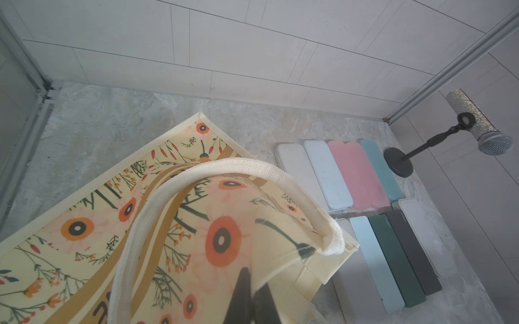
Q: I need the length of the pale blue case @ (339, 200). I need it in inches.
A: 7.9 in
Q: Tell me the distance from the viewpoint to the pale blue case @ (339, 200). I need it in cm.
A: 47.8 cm
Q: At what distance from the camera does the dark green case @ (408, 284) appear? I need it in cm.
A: 43.8 cm
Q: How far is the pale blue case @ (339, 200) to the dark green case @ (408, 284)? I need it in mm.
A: 239 mm
